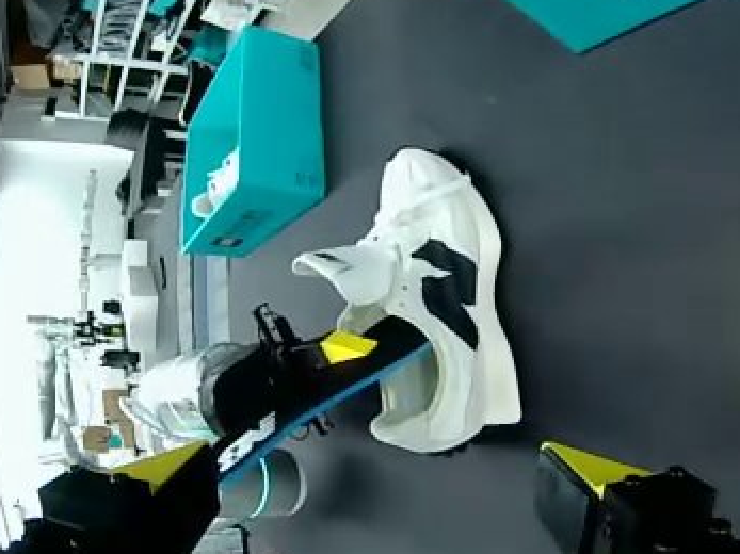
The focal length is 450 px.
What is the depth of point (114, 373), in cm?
394.4
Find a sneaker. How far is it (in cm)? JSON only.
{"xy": [423, 269], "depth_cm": 36.5}
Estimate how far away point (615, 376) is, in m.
0.300
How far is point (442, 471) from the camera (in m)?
0.443
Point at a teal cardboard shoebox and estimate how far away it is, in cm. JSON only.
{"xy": [256, 120], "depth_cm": 59.9}
